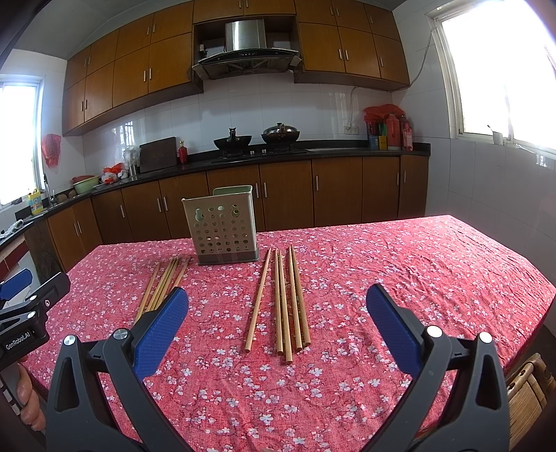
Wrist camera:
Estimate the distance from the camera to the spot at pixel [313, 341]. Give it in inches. 9.1 inches
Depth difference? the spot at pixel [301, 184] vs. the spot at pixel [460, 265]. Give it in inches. 47.6 inches
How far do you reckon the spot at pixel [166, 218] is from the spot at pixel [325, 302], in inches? 59.5 inches
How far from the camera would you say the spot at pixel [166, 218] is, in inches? 58.4 inches
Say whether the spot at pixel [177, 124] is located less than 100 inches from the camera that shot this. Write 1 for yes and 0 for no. 1
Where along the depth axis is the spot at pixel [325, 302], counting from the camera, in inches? 11.7 inches
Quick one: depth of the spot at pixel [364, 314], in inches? 10.2 inches
